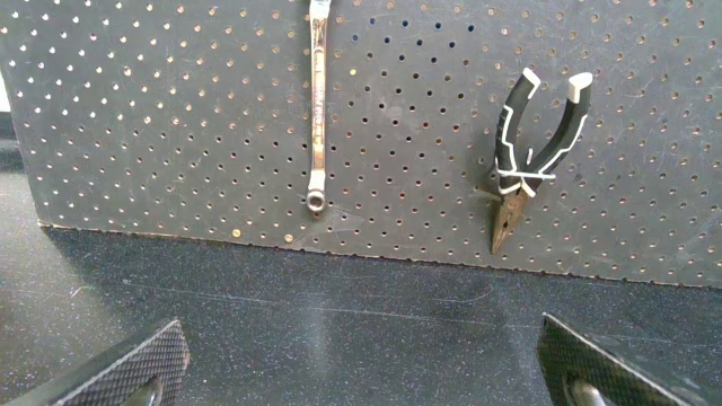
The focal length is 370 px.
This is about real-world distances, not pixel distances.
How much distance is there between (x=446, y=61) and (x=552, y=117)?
101 mm

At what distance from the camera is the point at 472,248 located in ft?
1.15

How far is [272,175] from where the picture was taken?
338 mm

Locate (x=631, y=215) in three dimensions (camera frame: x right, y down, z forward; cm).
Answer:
(25.0, 1.1, 32.6)

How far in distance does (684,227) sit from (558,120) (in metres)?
0.16

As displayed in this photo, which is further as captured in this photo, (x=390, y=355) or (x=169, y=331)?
(x=390, y=355)

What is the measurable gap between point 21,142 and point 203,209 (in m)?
0.18

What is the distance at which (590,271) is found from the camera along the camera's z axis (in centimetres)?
34.9

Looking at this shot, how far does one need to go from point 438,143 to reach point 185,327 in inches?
9.91

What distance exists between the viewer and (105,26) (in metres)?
0.30

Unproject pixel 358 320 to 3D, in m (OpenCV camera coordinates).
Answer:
(0.004, 0.094, 0.292)

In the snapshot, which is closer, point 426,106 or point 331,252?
point 426,106

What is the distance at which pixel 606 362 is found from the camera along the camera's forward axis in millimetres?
69

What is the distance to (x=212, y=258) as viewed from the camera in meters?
0.35

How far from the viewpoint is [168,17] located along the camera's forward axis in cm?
29.7

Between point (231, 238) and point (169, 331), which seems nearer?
point (169, 331)

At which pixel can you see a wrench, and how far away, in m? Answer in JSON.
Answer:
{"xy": [319, 107], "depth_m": 0.306}

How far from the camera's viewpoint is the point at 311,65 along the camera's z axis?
0.30m
